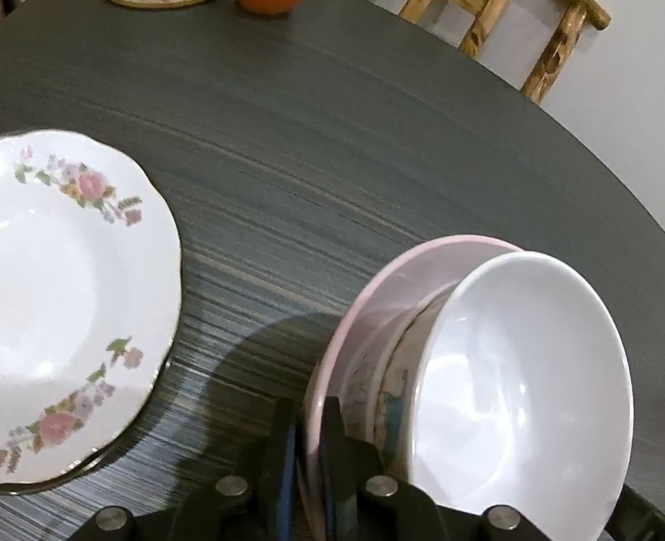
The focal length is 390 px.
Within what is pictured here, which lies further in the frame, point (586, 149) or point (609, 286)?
point (586, 149)

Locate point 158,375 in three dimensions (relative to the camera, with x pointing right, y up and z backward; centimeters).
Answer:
(-7.0, -4.2, -14.4)

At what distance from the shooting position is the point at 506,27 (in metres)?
0.52

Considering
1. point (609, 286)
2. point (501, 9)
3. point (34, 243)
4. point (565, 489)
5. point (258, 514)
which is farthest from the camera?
point (501, 9)

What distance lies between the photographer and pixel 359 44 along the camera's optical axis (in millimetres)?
345

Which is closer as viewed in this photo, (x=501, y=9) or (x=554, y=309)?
(x=554, y=309)

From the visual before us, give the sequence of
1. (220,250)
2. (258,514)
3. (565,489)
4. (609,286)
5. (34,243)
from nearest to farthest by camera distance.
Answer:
1. (258,514)
2. (565,489)
3. (34,243)
4. (220,250)
5. (609,286)

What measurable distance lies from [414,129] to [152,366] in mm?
277

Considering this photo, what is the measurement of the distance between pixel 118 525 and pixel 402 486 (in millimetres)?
60

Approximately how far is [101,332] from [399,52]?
375 millimetres

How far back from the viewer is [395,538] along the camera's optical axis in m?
0.06

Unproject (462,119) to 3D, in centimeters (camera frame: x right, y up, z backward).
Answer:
(12.9, 15.0, -35.4)

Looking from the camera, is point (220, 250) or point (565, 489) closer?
point (565, 489)

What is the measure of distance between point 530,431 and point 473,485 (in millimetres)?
35

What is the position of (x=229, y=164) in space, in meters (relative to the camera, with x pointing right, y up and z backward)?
(-0.066, 0.069, -0.241)

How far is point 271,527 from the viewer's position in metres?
0.06

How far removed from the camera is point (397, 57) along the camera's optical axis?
35.8cm

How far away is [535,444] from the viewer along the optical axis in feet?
0.48

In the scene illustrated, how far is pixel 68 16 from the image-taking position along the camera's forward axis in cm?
24.3

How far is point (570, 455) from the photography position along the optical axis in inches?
5.29

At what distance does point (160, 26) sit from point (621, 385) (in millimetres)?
400

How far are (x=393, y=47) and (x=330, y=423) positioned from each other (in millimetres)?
389

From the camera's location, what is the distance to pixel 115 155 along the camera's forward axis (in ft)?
0.56
